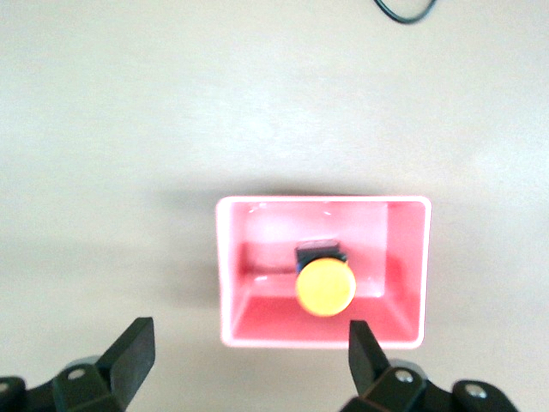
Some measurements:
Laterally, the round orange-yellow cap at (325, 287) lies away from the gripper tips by 4.4 cm to the right.
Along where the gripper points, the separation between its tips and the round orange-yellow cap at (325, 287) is 6.0 cm.
